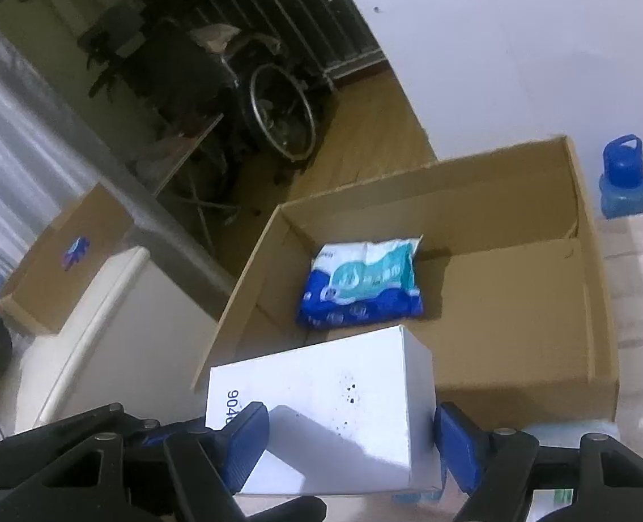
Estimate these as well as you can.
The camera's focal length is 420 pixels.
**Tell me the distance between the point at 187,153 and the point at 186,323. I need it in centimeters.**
85.1

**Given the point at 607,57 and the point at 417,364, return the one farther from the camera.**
point at 607,57

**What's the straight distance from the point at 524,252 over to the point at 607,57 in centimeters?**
48.0

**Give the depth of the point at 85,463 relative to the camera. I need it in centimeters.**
6.9

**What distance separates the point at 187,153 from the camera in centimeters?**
140.4

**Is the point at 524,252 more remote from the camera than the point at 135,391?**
No

